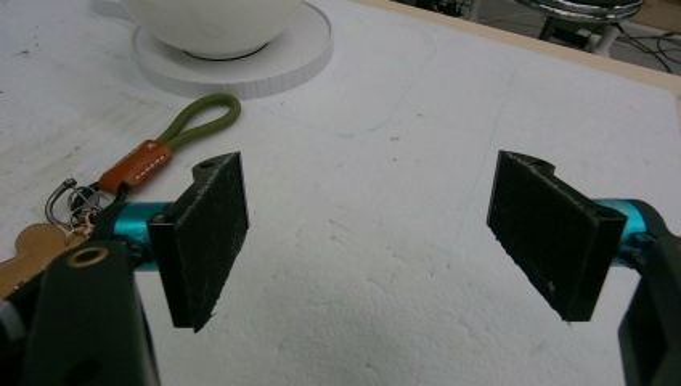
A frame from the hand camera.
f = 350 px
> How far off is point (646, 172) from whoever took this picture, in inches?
8.8 in
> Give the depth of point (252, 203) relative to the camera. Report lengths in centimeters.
19.8 cm
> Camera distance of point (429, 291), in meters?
0.167 m
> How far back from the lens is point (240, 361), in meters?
0.144 m
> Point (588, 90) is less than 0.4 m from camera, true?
yes
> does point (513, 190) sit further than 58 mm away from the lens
yes
